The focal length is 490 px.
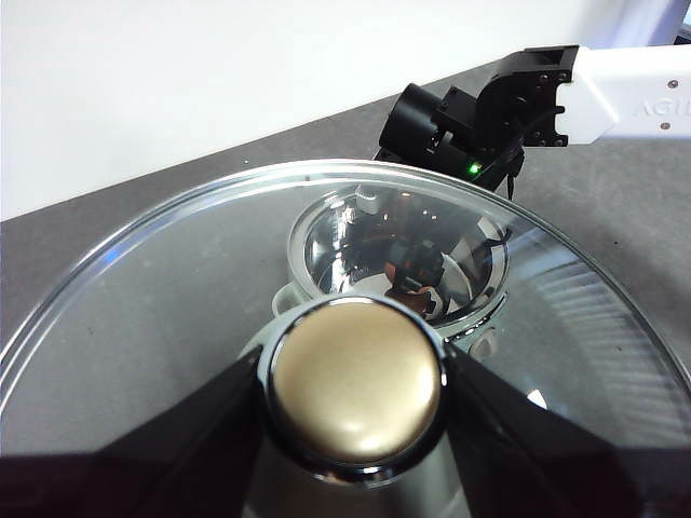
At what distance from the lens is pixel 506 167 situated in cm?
41.7

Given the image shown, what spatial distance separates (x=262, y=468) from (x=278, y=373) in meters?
0.025

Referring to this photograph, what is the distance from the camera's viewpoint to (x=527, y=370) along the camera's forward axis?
0.806ft

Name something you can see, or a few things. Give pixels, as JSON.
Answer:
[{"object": "pot", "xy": [325, 243]}, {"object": "glass lid", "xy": [163, 281]}]

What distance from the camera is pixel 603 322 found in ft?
0.677

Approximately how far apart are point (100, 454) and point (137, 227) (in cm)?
13.4

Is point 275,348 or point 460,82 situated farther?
point 460,82

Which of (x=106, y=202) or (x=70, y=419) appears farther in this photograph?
(x=106, y=202)

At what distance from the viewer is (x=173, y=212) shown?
200 mm

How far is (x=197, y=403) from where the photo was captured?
9.6 centimetres

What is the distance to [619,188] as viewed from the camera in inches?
31.20

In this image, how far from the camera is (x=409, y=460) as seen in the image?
97 mm

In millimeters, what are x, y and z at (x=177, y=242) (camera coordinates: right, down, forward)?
(-74, -7, 205)

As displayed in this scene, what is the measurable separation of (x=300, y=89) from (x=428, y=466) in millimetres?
872

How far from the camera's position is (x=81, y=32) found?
650 mm

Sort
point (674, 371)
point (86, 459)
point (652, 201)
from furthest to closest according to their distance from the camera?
point (652, 201), point (674, 371), point (86, 459)

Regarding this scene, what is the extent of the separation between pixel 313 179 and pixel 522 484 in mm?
168

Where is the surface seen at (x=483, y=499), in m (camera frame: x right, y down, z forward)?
(0.026, 0.047, 0.097)
